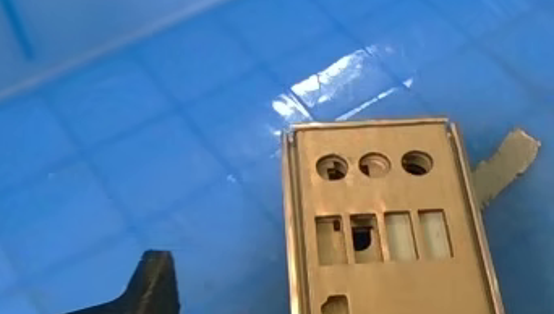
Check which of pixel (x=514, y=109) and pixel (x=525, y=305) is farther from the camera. pixel (x=514, y=109)
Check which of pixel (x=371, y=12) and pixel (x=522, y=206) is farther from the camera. pixel (x=371, y=12)
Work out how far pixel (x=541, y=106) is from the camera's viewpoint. 8.6 inches
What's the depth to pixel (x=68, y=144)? 8.7 inches
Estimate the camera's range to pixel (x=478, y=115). 8.6 inches
